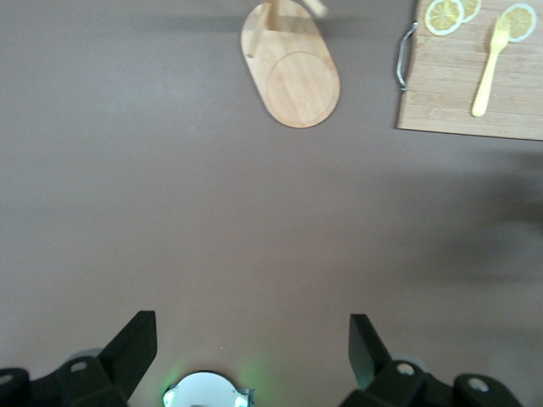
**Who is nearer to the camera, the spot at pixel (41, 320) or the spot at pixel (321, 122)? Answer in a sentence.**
I'd say the spot at pixel (321, 122).

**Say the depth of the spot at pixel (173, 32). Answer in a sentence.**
It's 22.3 in away.

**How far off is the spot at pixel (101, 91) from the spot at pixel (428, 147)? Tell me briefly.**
~24.0 in

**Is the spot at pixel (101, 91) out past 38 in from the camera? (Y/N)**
N

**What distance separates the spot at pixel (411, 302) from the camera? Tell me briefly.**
27.0 in, roughly.

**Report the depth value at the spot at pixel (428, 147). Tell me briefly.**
24.0 in from the camera.

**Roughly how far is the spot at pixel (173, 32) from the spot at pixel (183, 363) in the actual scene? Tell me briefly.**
26.5 in

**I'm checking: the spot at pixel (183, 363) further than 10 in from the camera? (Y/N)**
Y

